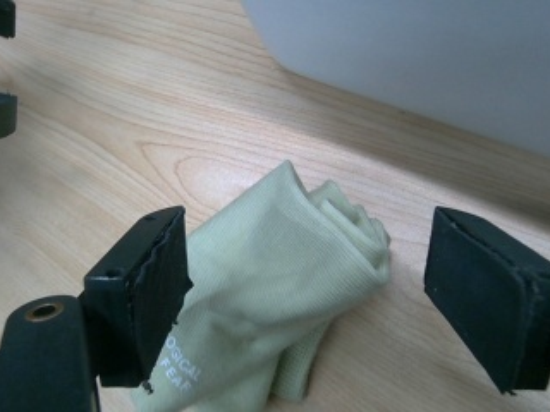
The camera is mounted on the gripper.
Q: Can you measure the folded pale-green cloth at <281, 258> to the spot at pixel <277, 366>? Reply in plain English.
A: They're about 4.3 cm apart.
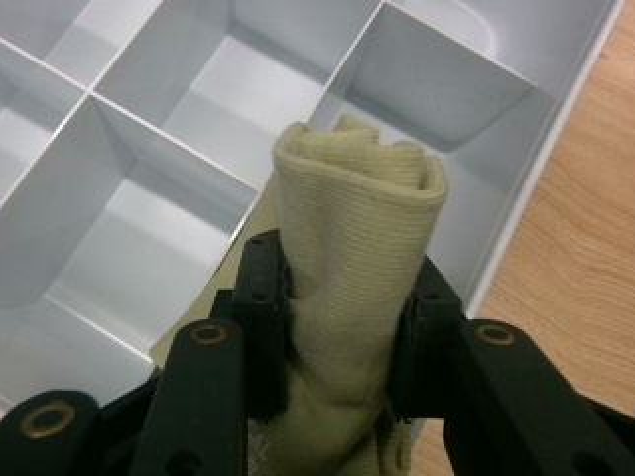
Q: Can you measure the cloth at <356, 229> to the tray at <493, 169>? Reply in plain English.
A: They're about 9.1 cm apart.
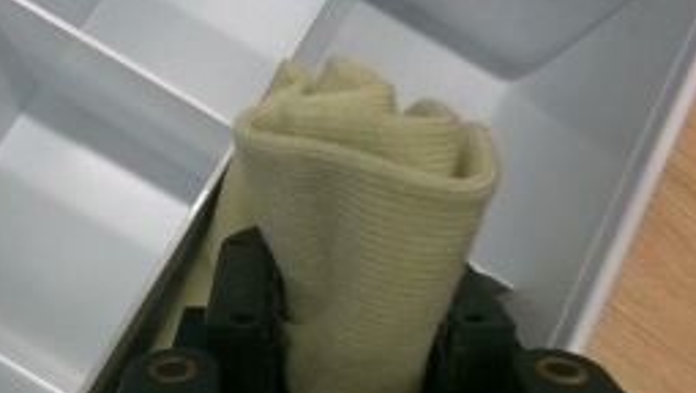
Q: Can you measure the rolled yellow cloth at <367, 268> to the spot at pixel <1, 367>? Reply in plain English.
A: They're about 11.3 cm apart.
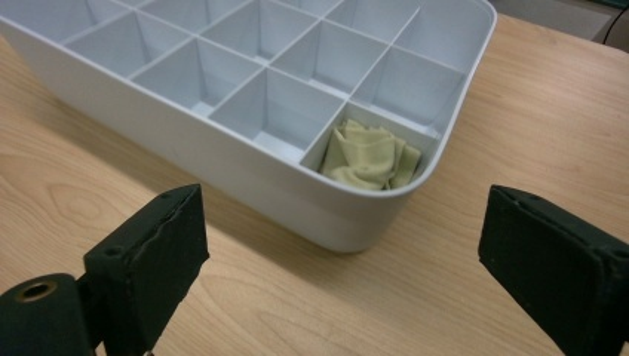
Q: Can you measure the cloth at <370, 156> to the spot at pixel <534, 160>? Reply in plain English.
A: They're about 16.3 cm apart.
